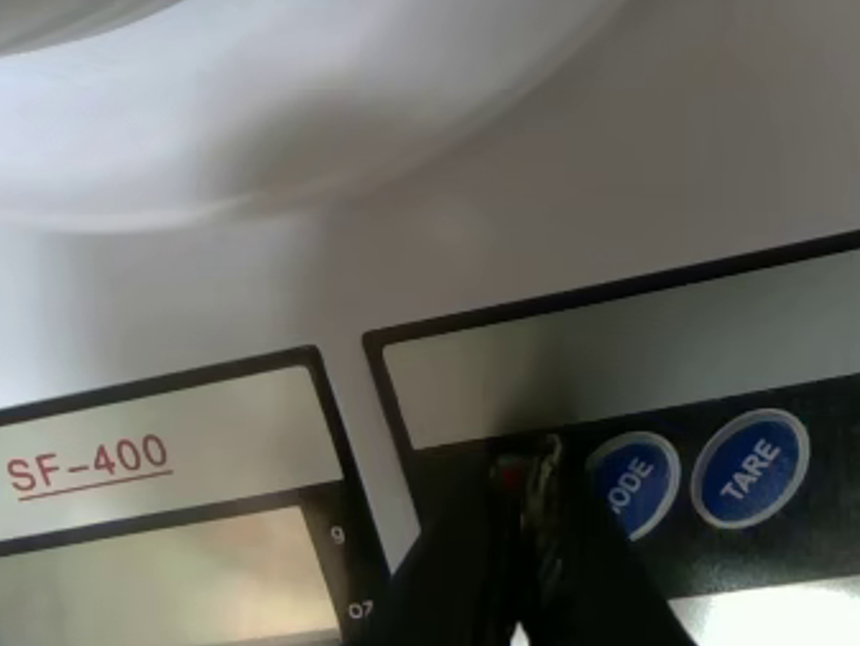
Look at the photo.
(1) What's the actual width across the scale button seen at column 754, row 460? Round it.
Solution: Approx. 1 cm
